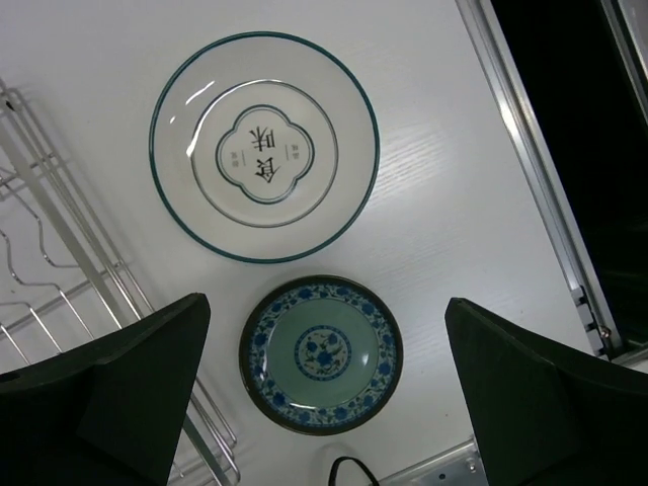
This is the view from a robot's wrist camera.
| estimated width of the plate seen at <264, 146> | 21cm |
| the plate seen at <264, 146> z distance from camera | 36cm |
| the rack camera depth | 36cm |
